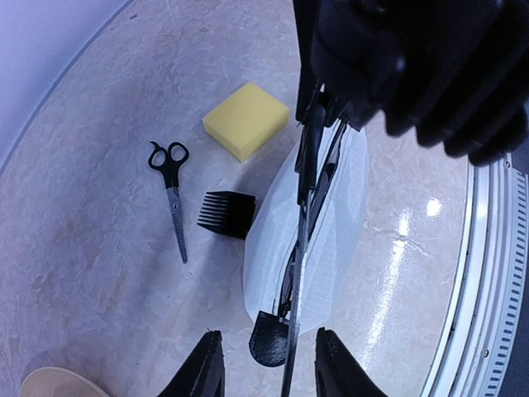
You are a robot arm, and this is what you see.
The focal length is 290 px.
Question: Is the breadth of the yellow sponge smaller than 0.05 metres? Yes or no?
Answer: no

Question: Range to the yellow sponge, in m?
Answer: about 0.34 metres

